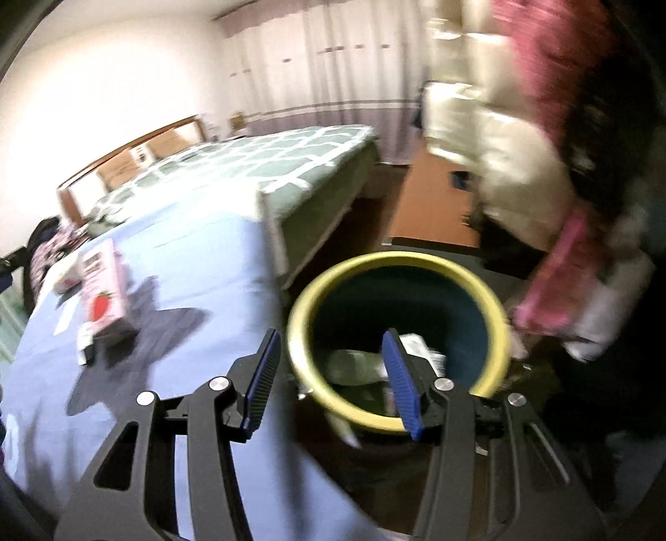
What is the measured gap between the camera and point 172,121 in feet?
7.033

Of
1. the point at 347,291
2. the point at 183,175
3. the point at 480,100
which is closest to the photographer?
the point at 480,100

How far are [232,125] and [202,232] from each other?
3510 mm

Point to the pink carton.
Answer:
(102, 291)

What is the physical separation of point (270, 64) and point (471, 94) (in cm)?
327.8

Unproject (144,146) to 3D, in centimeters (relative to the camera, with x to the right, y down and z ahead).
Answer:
(-191.4, -129.2, 187.6)

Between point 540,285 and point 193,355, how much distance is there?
0.320 metres

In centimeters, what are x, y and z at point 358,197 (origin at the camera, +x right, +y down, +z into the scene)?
(25.6, -67.2, 224.1)

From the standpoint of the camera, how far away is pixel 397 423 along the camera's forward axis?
17.0 cm

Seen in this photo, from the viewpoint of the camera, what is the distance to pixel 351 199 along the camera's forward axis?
156.3cm

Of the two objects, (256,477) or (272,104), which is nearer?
(256,477)

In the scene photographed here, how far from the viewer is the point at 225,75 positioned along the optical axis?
99.39 inches

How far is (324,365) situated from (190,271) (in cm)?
20.9

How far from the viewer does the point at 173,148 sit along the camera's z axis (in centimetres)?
208.8

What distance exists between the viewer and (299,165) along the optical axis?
3.697 ft

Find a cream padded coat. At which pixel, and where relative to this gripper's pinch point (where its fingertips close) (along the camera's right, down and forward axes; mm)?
[491, 146], offset (152, -156, 56)

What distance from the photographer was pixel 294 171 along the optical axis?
106.7 centimetres

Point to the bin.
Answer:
(400,266)

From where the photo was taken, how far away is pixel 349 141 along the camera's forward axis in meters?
1.459
